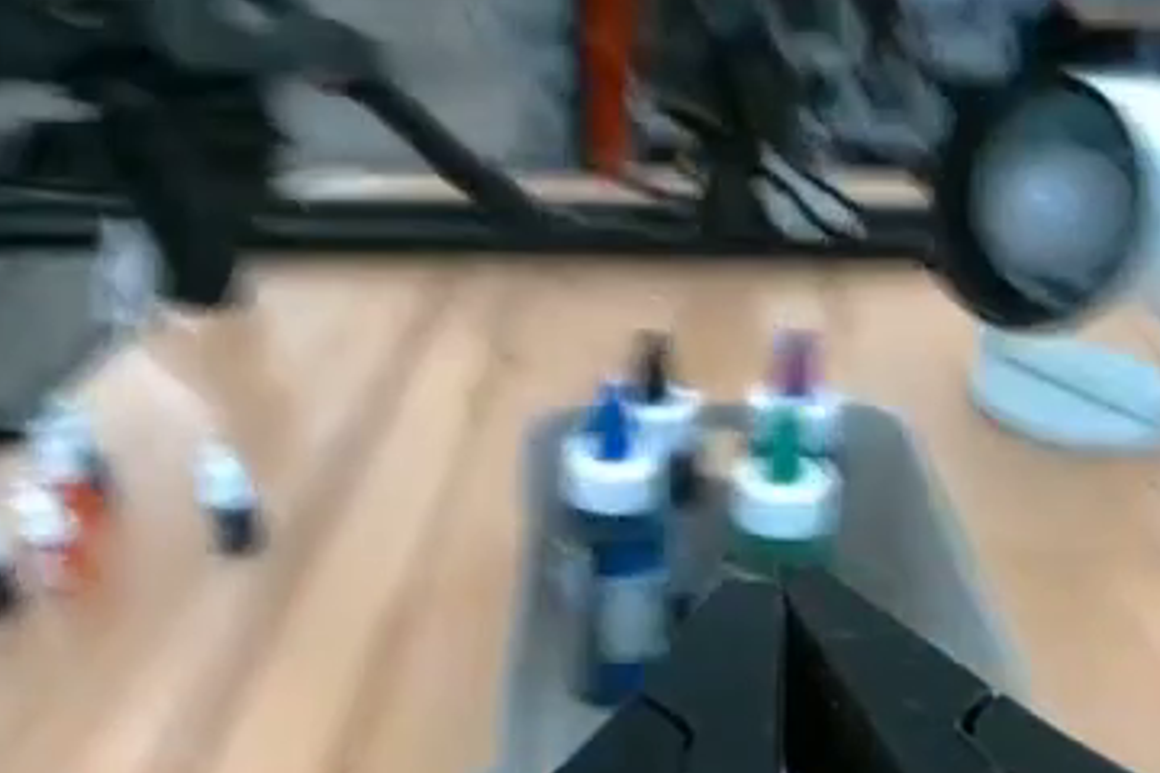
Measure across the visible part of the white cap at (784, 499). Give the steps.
Physical size ≈ 3.1 cm
Edge pixels: (733, 499), (836, 499)
Size in the image = 836 − 733 = 103 px
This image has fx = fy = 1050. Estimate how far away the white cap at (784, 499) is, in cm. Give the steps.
Depth = focal length × physical size ÷ size in the image = 1050 × 3.1 ÷ 103 = 31.6 cm
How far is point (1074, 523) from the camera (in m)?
0.455
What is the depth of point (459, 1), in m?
3.502
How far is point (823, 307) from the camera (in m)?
0.646
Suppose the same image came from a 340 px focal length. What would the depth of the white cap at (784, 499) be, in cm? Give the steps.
Depth = focal length × physical size ÷ size in the image = 340 × 3.1 ÷ 103 = 10.2 cm
